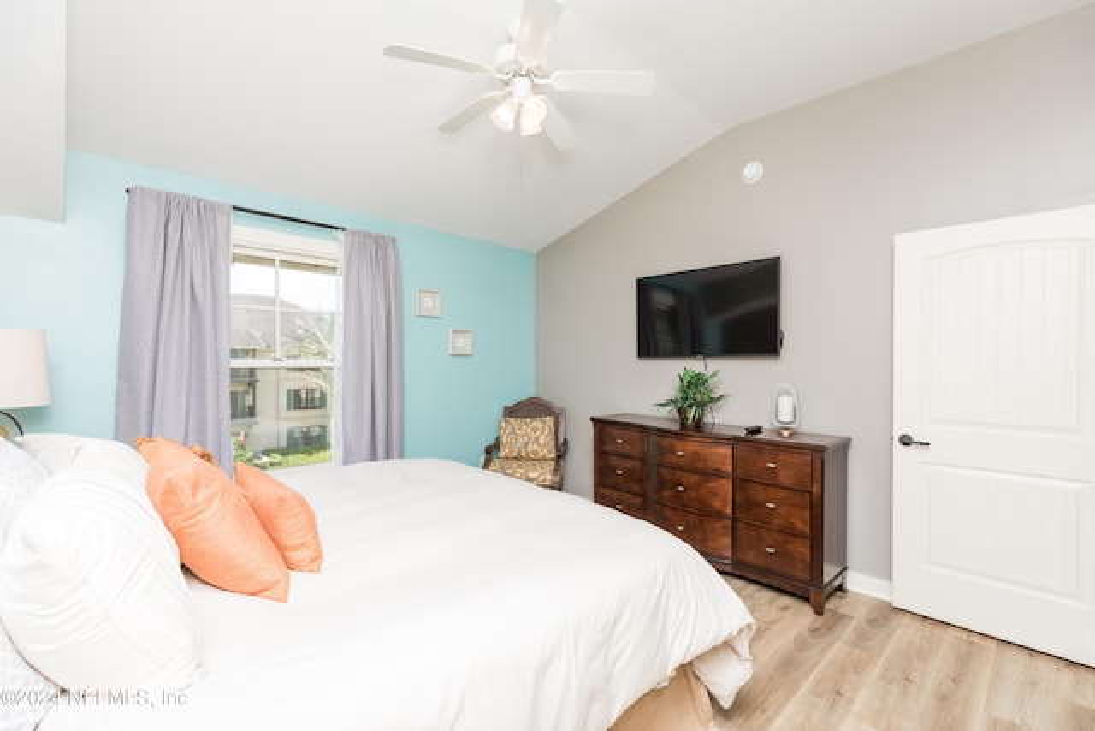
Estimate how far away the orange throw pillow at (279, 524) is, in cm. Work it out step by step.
Opposite edges: (241, 462), (309, 572)
Actual size ≈ 39.0 cm
Size in pixels = sqrt((309 - 241)^2 + (572 - 462)^2) = 129 px
Focal length ≈ 480 px
Distance from the camera = focal length * actual size / size in pixels = 480 * 39.0 / 129 = 145.1 cm
